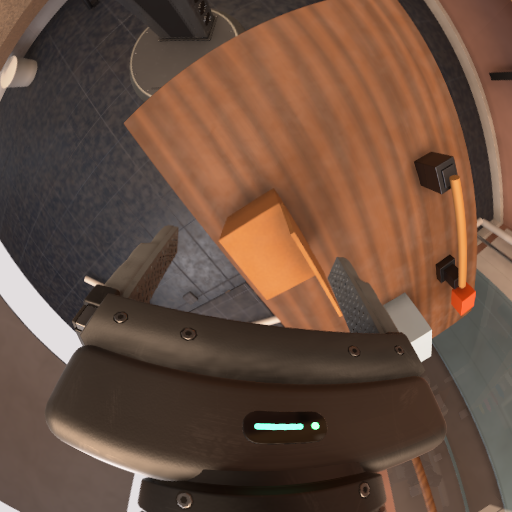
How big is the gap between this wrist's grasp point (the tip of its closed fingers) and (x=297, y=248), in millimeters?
175

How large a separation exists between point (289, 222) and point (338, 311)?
0.391 feet

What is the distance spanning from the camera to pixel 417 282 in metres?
0.475

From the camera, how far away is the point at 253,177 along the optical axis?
1.197 ft

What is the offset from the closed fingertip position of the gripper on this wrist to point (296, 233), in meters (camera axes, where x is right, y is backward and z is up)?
(0.038, -0.060, 0.020)

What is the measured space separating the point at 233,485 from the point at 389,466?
4.0 centimetres

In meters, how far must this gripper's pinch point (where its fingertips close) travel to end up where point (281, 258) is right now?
0.177

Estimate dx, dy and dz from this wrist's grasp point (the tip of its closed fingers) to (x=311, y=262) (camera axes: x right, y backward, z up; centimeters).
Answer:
(5.2, -6.0, -0.8)

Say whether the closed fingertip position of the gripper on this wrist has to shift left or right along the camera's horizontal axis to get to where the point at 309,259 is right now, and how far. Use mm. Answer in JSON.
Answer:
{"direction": "right", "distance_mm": 50}

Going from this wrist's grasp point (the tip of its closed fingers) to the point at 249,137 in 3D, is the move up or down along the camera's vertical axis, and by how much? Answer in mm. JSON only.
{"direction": "up", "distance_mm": 192}

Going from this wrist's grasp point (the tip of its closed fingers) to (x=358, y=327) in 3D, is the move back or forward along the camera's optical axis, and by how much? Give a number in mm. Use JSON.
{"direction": "back", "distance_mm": 45}

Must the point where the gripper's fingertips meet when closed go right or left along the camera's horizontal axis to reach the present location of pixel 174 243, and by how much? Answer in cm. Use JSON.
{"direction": "left", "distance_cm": 5.4}

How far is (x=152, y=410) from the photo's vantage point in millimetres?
35

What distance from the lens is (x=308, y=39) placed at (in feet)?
0.789

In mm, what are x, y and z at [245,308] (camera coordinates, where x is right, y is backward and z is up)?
(-73, -1538, -366)

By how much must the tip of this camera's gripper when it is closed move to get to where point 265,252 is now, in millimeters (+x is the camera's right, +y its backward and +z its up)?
(12, -168, 4)

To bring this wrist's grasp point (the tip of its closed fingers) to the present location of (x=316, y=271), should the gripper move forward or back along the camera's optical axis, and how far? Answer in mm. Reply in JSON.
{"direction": "forward", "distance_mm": 65}

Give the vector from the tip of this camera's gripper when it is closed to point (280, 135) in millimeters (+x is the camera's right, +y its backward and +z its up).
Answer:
(39, -177, 195)

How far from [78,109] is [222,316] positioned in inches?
68.46

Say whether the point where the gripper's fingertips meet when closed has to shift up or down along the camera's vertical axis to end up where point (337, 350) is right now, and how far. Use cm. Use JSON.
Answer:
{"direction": "down", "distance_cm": 3.0}
